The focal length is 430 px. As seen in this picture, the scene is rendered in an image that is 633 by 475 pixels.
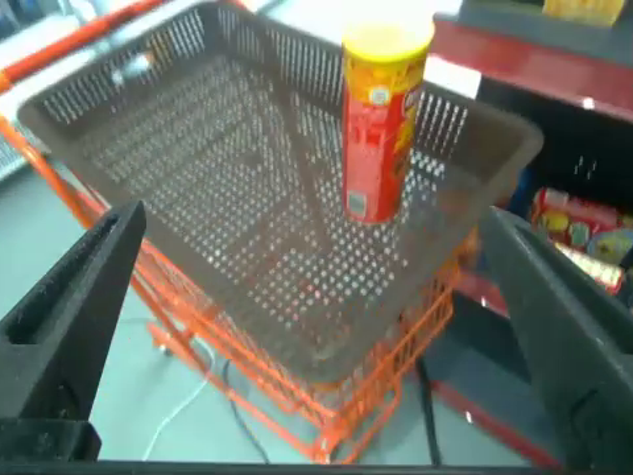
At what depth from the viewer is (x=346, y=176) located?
0.439 metres

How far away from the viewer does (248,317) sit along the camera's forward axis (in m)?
0.341

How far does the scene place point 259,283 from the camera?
45.8 cm

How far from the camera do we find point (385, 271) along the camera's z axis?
458mm

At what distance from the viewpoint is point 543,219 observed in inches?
29.07

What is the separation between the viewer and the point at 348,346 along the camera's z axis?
1.059 ft

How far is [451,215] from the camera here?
491 millimetres
